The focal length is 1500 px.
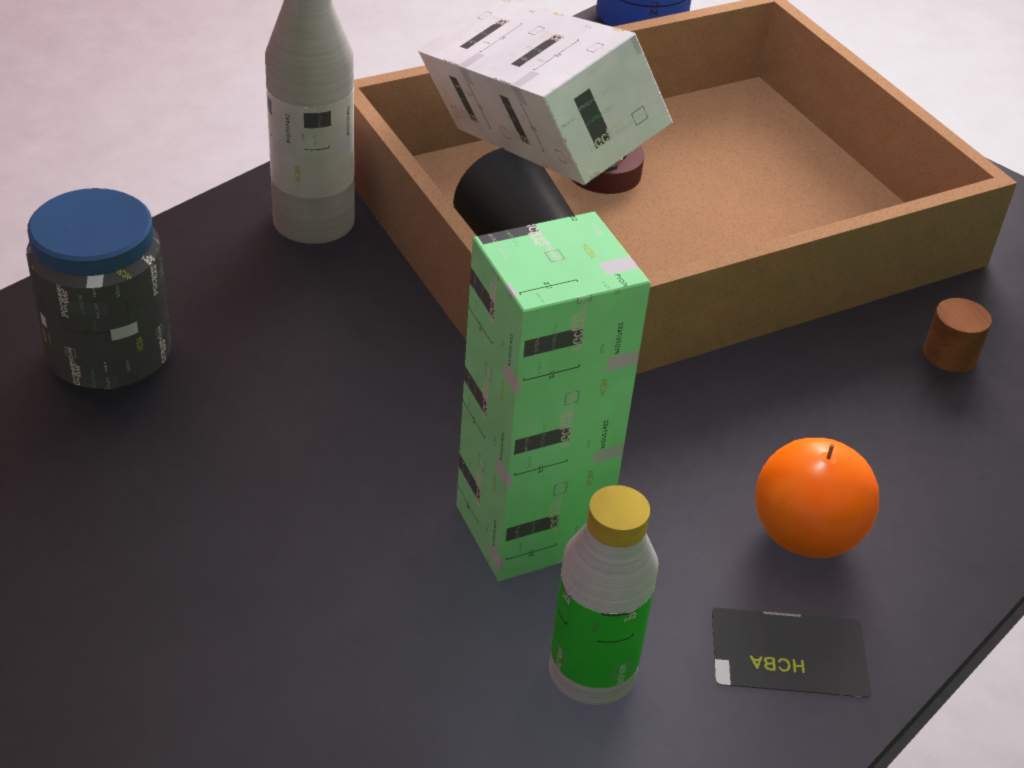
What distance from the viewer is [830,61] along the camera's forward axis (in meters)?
1.212

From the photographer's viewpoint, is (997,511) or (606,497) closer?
(606,497)

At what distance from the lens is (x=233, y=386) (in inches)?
38.39

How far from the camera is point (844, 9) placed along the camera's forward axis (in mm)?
2810

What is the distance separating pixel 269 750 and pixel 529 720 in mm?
137

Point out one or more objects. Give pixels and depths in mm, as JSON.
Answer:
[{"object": "cylinder", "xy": [957, 334], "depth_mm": 1013}]

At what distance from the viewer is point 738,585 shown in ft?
2.882

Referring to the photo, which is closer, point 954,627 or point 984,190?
point 954,627

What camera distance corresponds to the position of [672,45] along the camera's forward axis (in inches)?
48.61

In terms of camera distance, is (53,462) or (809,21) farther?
(809,21)

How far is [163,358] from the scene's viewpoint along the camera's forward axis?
97.6 cm

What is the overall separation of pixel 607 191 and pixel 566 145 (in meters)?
0.208

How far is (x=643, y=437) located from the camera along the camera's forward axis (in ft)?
3.168

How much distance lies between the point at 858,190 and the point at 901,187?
3.3 centimetres

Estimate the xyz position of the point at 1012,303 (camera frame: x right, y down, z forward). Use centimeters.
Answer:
(36.5, -5.9, 109.6)

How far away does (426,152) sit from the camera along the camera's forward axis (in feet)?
3.883

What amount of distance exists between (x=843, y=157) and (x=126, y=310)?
0.603 m

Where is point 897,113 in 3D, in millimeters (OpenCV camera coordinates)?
(297, -208, 1156)
